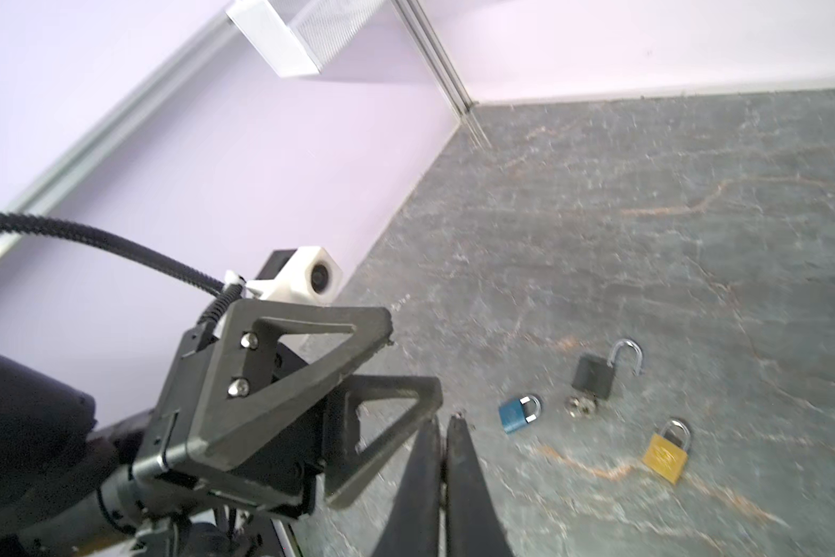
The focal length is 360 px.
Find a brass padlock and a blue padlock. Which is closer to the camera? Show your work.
Brass padlock: pixel (667, 454), depth: about 28.2 cm
Blue padlock: pixel (515, 414), depth: about 36.2 cm
Depths: 28.2 < 36.2
Closer: brass padlock
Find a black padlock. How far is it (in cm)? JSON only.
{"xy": [593, 376], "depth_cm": 34.0}
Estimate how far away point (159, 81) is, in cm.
47.2
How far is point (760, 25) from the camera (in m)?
0.41
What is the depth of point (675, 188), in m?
0.42
